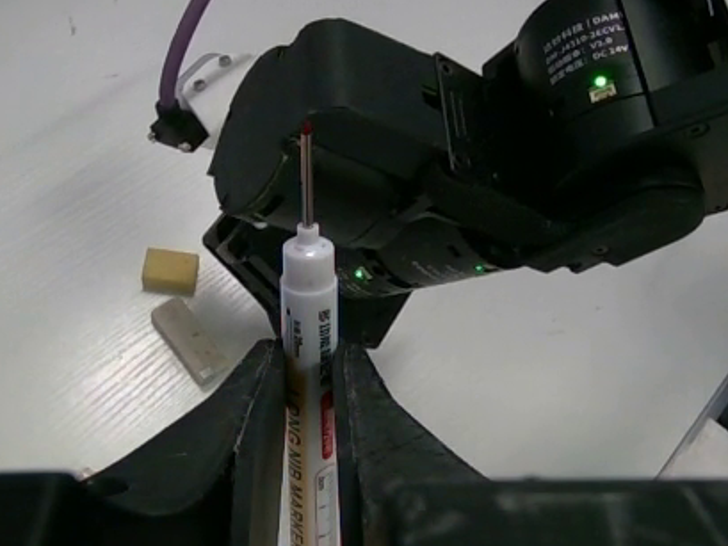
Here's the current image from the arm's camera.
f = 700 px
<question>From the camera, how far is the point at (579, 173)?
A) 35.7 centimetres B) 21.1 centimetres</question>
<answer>B</answer>
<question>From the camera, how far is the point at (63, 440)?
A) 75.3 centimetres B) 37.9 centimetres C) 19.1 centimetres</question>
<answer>B</answer>
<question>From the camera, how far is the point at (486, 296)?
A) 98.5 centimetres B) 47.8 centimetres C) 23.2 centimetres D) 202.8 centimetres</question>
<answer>B</answer>
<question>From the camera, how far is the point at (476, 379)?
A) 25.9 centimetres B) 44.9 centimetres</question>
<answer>B</answer>
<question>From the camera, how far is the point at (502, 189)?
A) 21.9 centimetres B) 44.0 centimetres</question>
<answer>A</answer>
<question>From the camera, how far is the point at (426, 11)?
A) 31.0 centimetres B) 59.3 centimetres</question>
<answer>B</answer>
